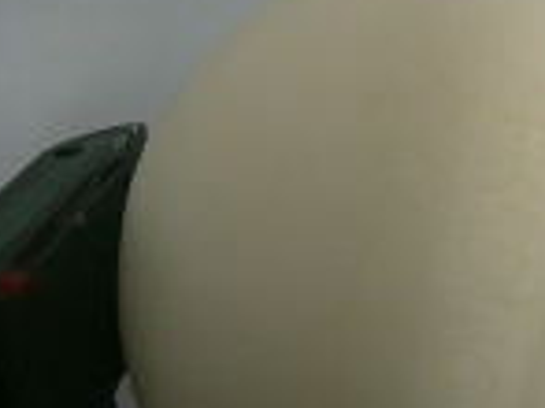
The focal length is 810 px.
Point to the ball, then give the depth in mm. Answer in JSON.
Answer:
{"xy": [450, 272], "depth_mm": 64}

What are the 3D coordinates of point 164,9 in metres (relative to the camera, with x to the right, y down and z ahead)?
(-0.016, -0.029, 0.121)

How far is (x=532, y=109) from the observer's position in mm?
64

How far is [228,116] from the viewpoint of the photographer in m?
0.073

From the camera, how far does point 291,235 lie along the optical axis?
69mm

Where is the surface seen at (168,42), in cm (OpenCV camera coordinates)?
(-1.5, -2.4, 12.1)

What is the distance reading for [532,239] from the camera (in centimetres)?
6.3

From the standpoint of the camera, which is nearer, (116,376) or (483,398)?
(483,398)

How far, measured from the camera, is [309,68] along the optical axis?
0.071 m

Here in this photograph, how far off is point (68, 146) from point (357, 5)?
0.124ft

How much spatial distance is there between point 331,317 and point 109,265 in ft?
0.088

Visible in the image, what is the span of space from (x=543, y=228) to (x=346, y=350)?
0.019 meters

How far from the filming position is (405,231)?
0.065 meters

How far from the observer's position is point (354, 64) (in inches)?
2.72

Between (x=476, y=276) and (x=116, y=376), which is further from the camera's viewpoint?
(x=116, y=376)

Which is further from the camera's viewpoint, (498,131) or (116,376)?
(116,376)

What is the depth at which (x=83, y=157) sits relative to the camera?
0.290ft
